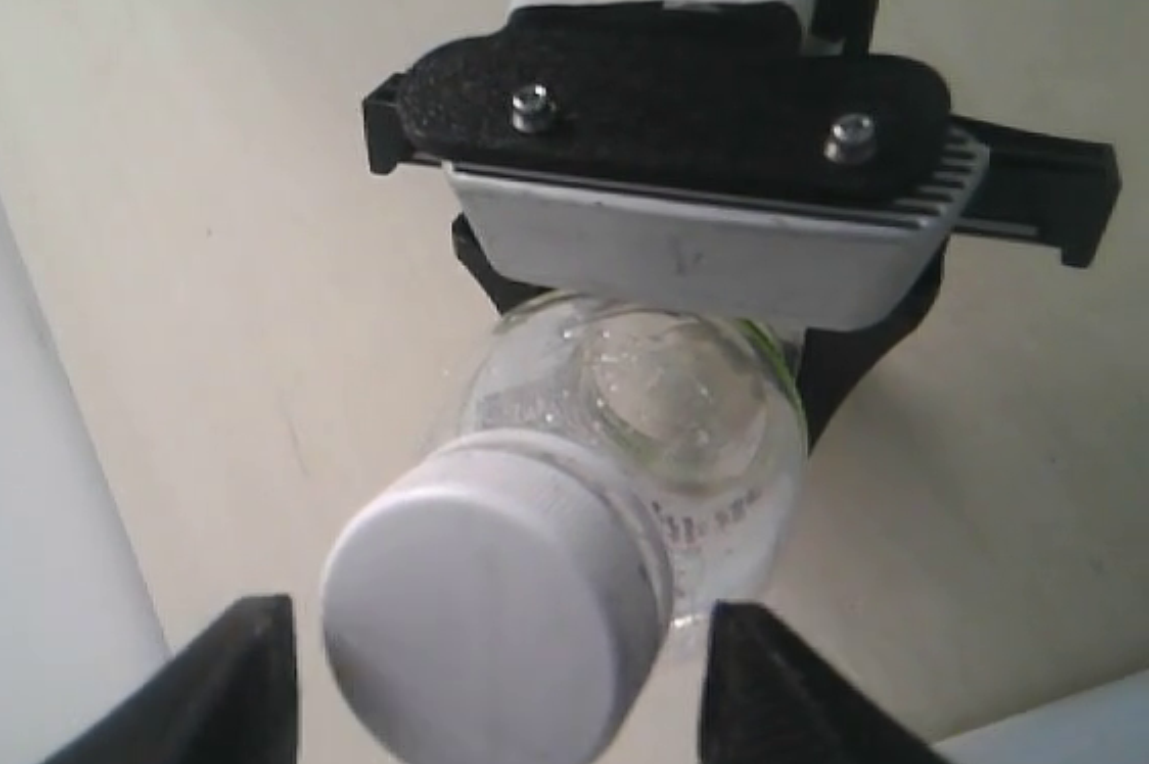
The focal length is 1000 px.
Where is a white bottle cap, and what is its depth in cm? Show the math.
Position in the image: (495, 599)
Edge pixels: (399, 480), (600, 753)
Apparent span = √((600 − 399)² + (753 − 480)²) = 339 px
True span ≈ 3.9 cm
Distance from the camera = focal length × true span ÷ apparent span = 1000 × 3.9 ÷ 339 = 11.5 cm
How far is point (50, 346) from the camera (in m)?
0.589
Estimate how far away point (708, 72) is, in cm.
14.5
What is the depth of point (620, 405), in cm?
15.9
